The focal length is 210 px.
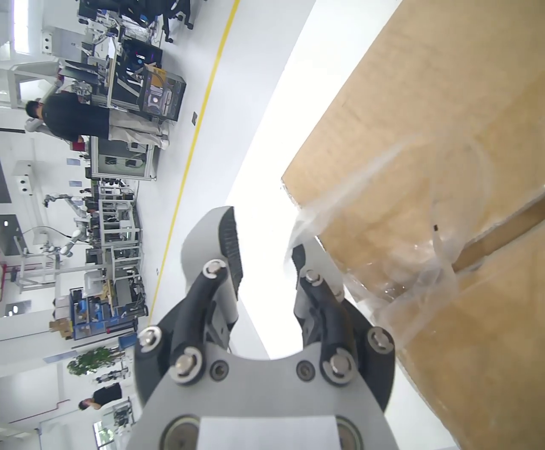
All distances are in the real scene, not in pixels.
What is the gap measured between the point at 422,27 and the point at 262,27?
1751 mm

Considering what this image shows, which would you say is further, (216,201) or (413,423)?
(216,201)

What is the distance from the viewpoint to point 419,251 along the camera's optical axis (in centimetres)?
10.2

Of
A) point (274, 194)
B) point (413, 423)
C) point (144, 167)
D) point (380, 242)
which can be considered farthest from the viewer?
point (144, 167)

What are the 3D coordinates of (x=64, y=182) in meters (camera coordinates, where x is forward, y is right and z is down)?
(4.556, -4.779, -1.064)

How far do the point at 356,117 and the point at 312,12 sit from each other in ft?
1.163

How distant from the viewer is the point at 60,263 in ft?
13.871

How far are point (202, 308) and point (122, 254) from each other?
5.363 m

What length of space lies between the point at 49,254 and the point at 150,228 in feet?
8.861

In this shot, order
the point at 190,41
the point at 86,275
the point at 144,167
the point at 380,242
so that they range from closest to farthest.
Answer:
the point at 380,242 < the point at 190,41 < the point at 144,167 < the point at 86,275

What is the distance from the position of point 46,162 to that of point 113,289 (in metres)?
3.294

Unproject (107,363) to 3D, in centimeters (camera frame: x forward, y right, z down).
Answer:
(472.2, -389.2, 337.9)

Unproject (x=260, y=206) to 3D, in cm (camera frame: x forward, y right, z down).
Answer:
(45.6, -1.1, -4.6)

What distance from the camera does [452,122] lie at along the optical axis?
0.089 meters

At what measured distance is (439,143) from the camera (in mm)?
93

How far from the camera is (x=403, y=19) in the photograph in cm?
10.0

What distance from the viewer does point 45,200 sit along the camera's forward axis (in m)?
3.931

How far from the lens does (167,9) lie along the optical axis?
1899 mm

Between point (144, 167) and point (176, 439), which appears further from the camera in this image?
point (144, 167)

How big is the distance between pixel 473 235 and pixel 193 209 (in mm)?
2364

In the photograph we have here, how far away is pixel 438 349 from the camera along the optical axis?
9.6cm

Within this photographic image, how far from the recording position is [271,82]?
128.4 cm

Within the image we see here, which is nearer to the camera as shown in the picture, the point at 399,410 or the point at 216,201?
the point at 399,410
